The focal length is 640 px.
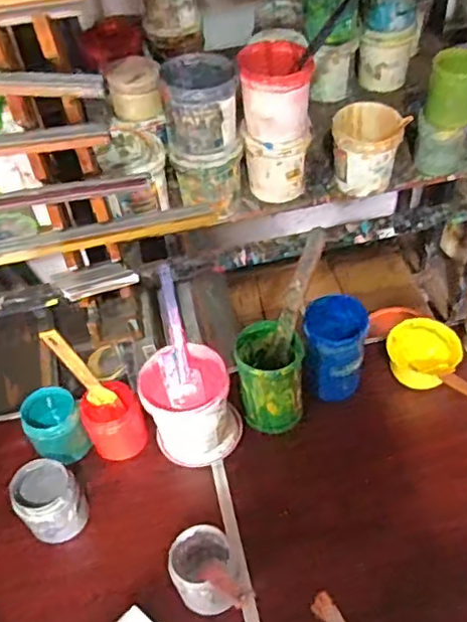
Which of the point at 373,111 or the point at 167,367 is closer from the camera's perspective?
the point at 167,367

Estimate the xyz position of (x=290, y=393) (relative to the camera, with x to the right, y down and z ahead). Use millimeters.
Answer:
(83, 119, 908)

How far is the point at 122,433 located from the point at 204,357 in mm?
165

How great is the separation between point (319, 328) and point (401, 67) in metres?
0.745

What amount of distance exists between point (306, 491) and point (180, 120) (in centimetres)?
61.3

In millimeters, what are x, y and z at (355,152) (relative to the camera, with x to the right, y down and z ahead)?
(215, -273, 1135)

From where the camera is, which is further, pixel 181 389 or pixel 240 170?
pixel 240 170

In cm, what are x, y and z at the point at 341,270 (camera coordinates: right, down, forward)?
(32.9, -11.9, 193.2)

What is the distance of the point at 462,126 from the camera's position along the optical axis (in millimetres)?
1165

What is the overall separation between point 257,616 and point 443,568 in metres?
0.269

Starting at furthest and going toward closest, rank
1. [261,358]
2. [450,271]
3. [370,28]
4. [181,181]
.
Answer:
[450,271], [370,28], [181,181], [261,358]

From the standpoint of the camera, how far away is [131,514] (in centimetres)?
95.2

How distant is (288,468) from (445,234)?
1.065 meters

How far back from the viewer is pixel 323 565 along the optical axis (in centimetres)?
85.0

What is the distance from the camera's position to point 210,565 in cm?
77.6

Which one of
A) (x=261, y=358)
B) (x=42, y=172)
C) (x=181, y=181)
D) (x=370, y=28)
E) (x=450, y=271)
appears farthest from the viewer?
(x=450, y=271)

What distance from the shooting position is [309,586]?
825 mm

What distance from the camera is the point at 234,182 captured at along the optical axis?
114.8 cm

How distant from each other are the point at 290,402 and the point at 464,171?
636mm

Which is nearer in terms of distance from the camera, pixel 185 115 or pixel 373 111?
pixel 185 115

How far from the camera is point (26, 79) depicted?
75.2cm

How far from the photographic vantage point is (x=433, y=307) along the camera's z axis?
1870mm

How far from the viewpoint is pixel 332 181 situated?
1256mm
